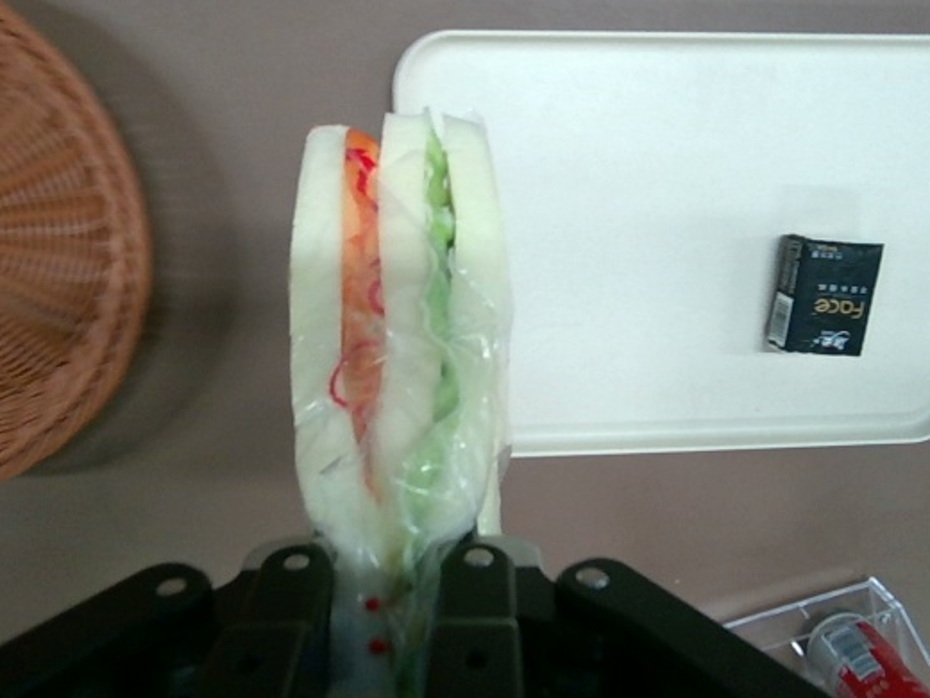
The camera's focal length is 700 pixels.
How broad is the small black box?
It's about 58 millimetres across.
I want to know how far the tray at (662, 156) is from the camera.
Roughly 433 millimetres from the viewpoint.
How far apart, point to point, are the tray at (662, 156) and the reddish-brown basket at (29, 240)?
It comes to 384 millimetres.
